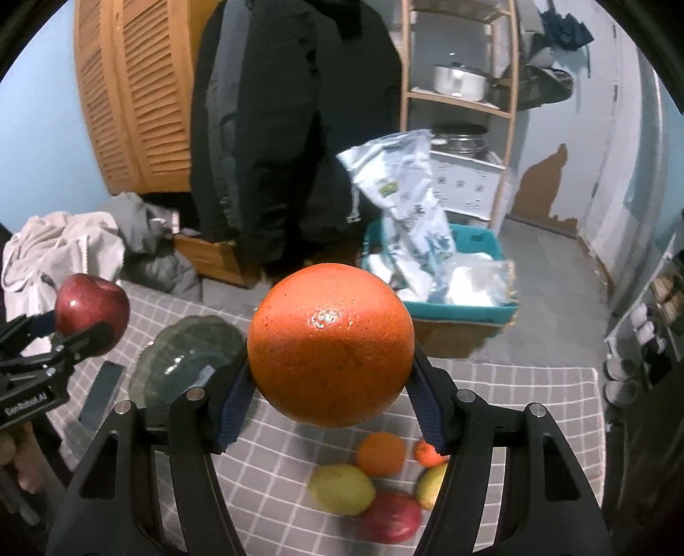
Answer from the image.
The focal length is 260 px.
- pixel of the tangerine: 428,453
- lemon position in the image: 342,489
- plate in frame: True
